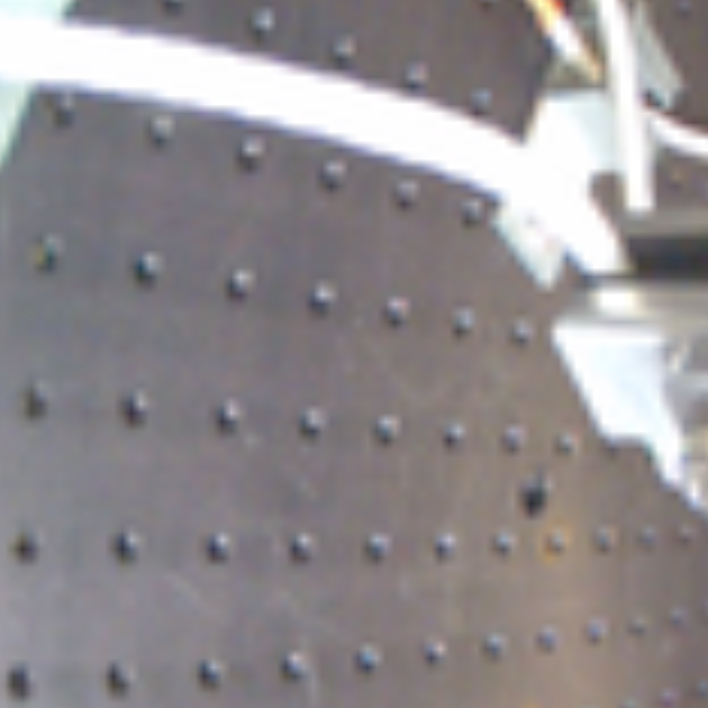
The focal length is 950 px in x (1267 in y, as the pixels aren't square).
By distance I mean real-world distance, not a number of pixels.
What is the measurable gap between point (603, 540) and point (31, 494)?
19.9 cm

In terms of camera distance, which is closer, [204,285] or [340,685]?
[204,285]

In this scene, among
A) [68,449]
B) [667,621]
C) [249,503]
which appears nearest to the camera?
[68,449]

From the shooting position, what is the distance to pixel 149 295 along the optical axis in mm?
219

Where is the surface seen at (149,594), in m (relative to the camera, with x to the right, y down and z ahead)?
(-0.049, 0.043, 0.223)

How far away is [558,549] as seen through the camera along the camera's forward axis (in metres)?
0.307

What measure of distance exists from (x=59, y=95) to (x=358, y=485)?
111 millimetres

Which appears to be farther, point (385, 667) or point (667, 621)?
point (667, 621)

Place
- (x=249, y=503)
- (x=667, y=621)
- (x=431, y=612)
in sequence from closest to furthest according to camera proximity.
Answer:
(x=249, y=503) < (x=431, y=612) < (x=667, y=621)

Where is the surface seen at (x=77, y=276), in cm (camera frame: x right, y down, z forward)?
(-6.2, -1.3, 20.9)

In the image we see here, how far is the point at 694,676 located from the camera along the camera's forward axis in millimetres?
356

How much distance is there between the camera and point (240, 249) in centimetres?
23.3

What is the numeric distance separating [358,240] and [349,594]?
0.237 ft

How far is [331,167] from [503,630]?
12.3 cm

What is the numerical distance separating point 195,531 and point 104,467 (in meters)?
0.027

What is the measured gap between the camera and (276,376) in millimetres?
241

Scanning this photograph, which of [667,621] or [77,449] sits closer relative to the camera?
[77,449]

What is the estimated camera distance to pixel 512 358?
0.288 metres

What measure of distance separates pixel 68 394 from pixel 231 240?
0.050 meters

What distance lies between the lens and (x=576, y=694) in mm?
315

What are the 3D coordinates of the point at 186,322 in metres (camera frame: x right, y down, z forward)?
(-0.040, -0.006, 0.225)

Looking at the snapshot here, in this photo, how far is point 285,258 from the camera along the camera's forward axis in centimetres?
24.0

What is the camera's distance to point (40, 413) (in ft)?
0.686
